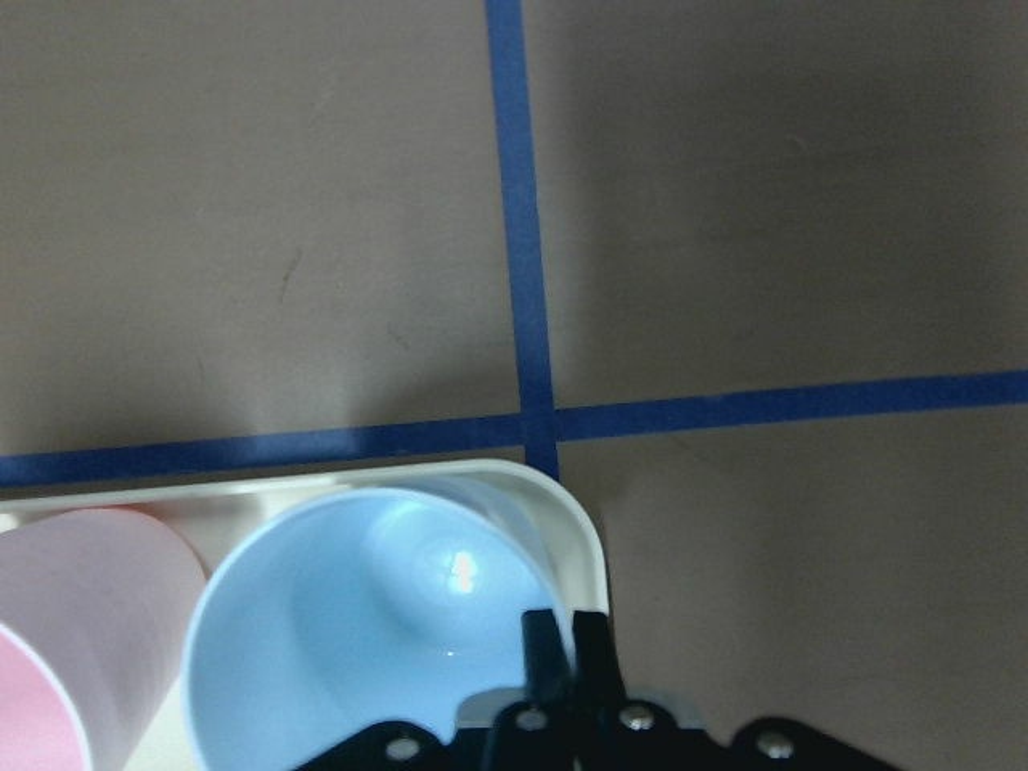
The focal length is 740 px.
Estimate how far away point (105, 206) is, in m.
0.215
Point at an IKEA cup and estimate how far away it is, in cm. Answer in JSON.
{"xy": [373, 606], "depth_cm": 21.4}
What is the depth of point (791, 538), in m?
0.227
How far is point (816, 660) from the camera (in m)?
0.233
